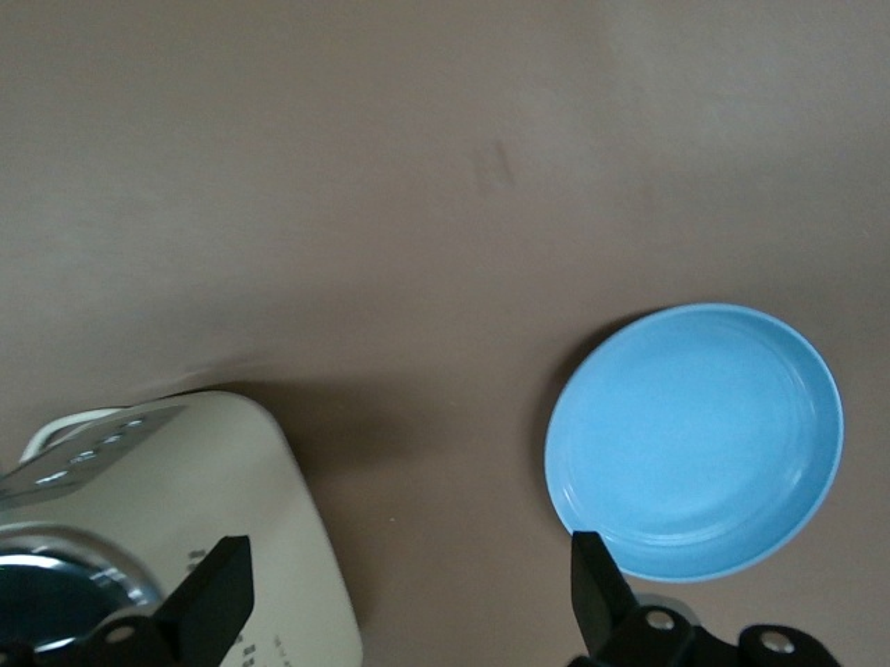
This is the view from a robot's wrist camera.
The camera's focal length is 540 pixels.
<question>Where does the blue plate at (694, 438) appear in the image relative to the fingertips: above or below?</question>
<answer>The blue plate at (694, 438) appears above the fingertips in the image.</answer>
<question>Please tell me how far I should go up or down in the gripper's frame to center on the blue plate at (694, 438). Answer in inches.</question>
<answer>Move the gripper 1.0 inches down.</answer>
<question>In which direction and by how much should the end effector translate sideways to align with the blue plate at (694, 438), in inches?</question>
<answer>Should be 7.1 inches right.</answer>
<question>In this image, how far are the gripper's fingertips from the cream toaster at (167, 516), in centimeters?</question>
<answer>Approximately 12.6 centimeters.</answer>
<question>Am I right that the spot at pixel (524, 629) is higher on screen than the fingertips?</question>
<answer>No.</answer>
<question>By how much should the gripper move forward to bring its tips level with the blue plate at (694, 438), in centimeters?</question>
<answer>About 20.8 centimeters.</answer>
